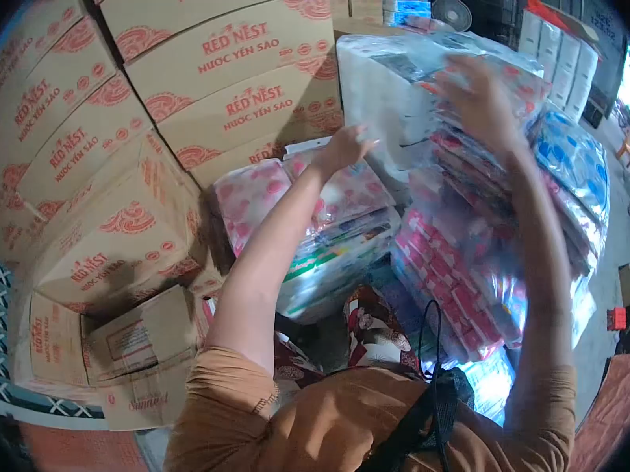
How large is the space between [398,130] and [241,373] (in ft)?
1.887

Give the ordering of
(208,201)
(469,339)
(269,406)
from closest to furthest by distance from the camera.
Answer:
(269,406) → (469,339) → (208,201)

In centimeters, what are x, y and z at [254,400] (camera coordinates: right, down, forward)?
(-5.1, 13.9, 16.5)

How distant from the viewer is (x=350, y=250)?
67.9 cm

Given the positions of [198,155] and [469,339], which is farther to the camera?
[198,155]

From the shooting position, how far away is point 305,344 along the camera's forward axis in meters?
0.969

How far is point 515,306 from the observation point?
302 mm

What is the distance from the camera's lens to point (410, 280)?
0.639 metres

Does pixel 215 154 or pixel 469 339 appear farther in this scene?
pixel 215 154

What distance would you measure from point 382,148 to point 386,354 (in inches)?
20.64

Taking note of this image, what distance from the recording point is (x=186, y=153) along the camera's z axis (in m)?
0.650

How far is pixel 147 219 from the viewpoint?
1.427ft

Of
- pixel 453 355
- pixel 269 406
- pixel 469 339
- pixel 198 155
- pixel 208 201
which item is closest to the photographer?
pixel 269 406

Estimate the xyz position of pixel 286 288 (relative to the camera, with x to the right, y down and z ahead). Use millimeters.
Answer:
(-83, 154, 695)

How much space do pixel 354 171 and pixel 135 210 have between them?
558 millimetres

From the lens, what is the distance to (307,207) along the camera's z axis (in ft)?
1.080

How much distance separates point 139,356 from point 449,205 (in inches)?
34.29

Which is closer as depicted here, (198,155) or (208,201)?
(198,155)

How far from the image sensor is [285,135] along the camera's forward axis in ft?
2.491

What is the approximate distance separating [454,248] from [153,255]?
28.00 inches

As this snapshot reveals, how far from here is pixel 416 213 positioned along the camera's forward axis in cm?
51.9

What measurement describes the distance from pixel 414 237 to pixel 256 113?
580 millimetres

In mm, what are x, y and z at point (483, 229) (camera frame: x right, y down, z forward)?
(304, -11, 360)
